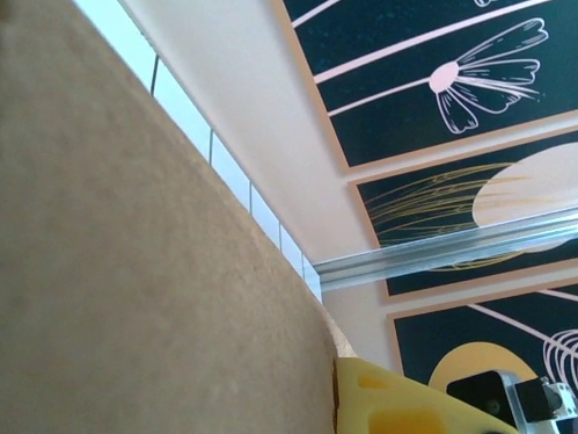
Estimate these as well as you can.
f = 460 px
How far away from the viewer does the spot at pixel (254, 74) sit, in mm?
472 millimetres
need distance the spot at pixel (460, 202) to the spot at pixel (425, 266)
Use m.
0.150 metres
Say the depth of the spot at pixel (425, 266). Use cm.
80.5 centimetres
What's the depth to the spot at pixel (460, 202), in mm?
707 millimetres
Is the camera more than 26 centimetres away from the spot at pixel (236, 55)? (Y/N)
Y
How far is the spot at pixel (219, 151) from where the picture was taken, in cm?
48.4 centimetres
